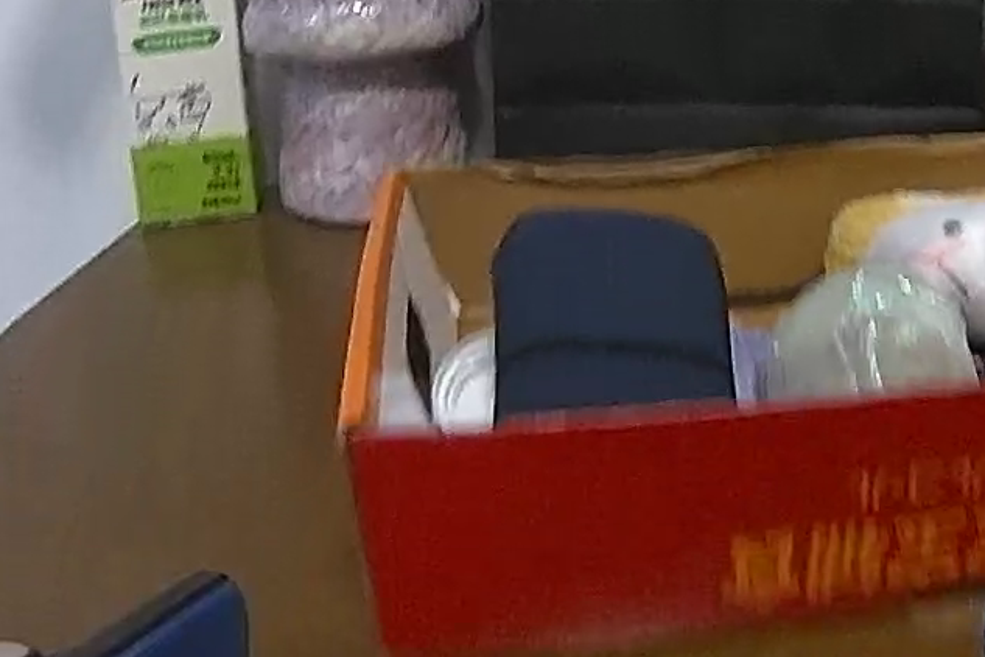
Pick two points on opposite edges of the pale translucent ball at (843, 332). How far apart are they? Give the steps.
True size: about 5.8 cm
Edge pixels: (773, 337), (965, 324)
Size in the image = sqrt((965 - 773)^2 + (337 - 324)^2) = 192 px
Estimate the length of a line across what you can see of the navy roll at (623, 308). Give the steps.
True size: about 7.2 cm
Edge pixels: (494, 320), (726, 299)
Size in the image = sqrt((726 - 494)^2 + (320 - 299)^2) = 233 px
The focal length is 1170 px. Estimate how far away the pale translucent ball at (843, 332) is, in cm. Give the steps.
Depth = focal length * true size / size in the image = 1170 * 5.8 / 192 = 35.3 cm
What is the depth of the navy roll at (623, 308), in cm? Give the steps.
Depth = focal length * true size / size in the image = 1170 * 7.2 / 233 = 36.2 cm
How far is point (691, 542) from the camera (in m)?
0.273
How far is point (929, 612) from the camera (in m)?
0.294
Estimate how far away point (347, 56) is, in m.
0.581
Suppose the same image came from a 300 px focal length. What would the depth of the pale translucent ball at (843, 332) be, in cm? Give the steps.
Depth = focal length * true size / size in the image = 300 * 5.8 / 192 = 9.1 cm
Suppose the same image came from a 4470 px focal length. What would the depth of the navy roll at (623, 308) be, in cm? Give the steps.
Depth = focal length * true size / size in the image = 4470 * 7.2 / 233 = 138.1 cm
